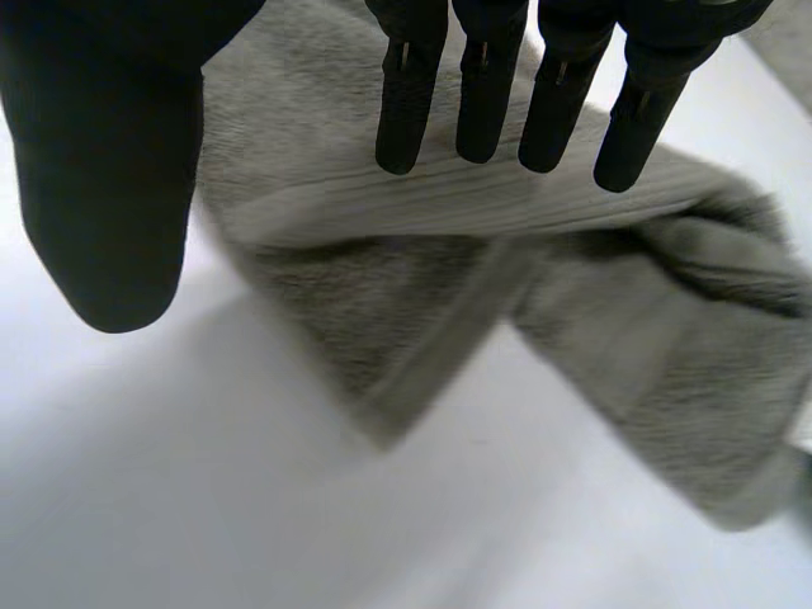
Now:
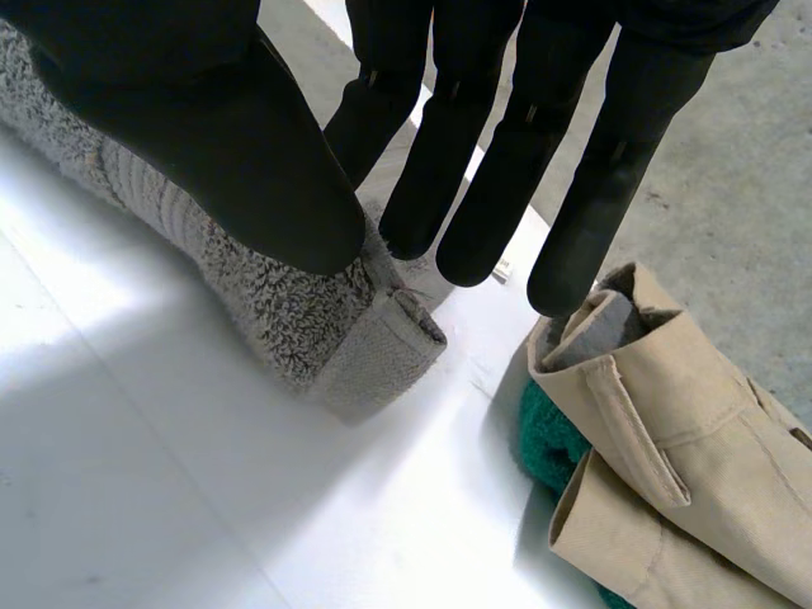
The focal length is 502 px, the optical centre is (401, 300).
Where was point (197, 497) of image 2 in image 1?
[524, 405]
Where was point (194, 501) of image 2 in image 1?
[523, 407]
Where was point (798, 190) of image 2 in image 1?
out of view
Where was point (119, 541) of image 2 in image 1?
[480, 424]
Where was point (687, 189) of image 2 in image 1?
out of view
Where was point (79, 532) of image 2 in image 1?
[459, 413]
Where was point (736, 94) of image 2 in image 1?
out of view
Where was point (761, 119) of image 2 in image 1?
out of view
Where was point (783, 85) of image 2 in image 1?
out of view
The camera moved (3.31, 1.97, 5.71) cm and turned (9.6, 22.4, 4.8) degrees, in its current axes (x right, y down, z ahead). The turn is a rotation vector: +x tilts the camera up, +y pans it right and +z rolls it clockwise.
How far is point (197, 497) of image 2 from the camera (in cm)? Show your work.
In image 1: (524, 405)
Lens distortion: small
Corrected for the turn = (524, 405) rotated by (-9.6, -22.4, -4.8) degrees = (338, 492)
Disparity in x = 338 - 197 = 141 px
Pixels from centre = 338 - 401 = -63 px
Depth = (focal length * move right - pixels from centre * move ahead) / disparity = (502 * 3.31 - (-63) * 5.71) / 141 = (1661.62 - (-359.73)) / 141 = 2021.35 / 141 = 14.3 cm
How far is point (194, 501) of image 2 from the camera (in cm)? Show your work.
In image 1: (523, 407)
Lens distortion: small
Corrected for the turn = (523, 407) rotated by (-9.6, -22.4, -4.8) degrees = (337, 494)
Disparity in x = 337 - 194 = 143 px
Pixels from centre = 337 - 401 = -64 px
Depth = (focal length * move right - pixels from centre * move ahead) / disparity = (502 * 3.31 - (-64) * 5.71) / 143 = (1661.62 - (-365.44)) / 143 = 2027.06 / 143 = 14.2 cm
